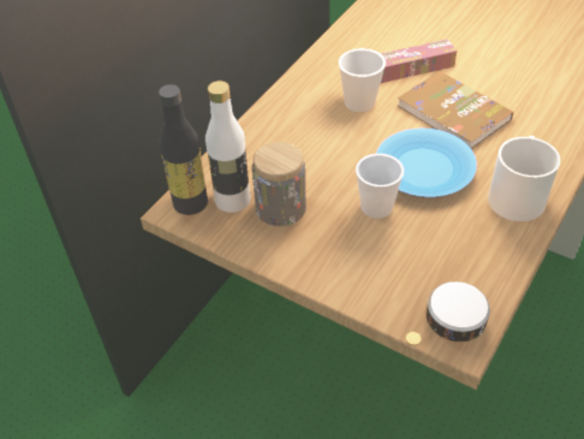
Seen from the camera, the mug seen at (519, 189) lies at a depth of 113.2 cm.
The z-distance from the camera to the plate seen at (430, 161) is 127.4 cm.
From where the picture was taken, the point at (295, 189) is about 113.1 cm away.
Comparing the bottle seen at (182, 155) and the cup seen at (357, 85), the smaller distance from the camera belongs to the bottle.
